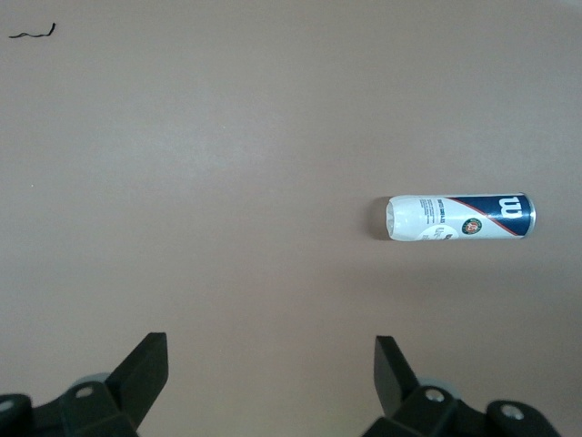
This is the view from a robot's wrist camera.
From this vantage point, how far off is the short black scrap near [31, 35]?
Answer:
24.2 inches
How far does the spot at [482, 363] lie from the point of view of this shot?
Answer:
25.2 inches
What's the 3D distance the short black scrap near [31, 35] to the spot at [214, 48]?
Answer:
12.8 inches
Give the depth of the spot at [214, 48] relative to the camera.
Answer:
23.7 inches
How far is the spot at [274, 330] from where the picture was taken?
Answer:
25.8 inches
